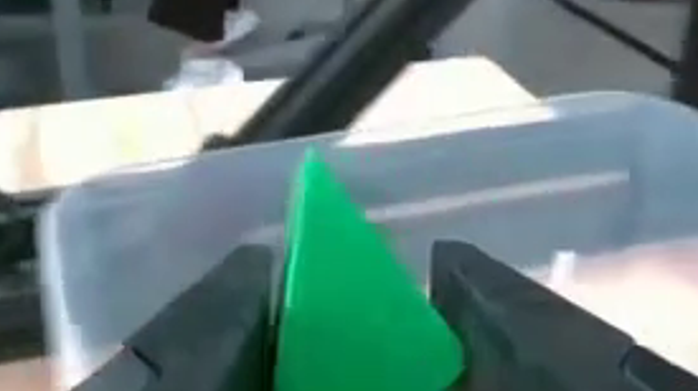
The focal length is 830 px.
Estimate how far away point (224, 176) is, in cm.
25.1
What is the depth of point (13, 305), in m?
0.27
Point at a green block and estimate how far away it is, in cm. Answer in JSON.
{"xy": [338, 321], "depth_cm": 8.7}
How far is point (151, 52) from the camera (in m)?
2.16
